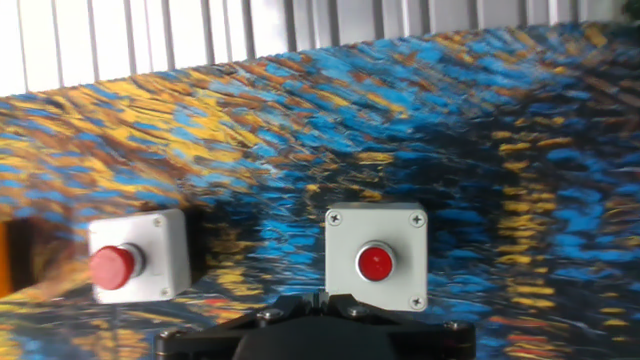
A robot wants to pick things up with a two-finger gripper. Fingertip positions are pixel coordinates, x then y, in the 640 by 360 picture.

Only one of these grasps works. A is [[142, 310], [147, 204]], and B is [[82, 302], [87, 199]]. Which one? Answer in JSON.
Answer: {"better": "A", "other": "slips"}

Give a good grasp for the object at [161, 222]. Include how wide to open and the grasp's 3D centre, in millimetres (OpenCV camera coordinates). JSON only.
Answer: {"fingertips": [[117, 211], [138, 310]], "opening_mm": 84, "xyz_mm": [-162, 71, 377]}

